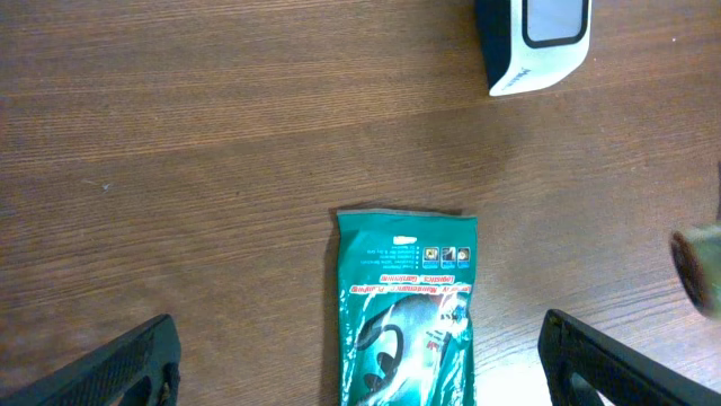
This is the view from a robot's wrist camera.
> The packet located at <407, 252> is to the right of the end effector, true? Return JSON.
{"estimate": true}
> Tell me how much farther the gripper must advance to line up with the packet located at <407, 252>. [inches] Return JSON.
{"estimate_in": 8.4}
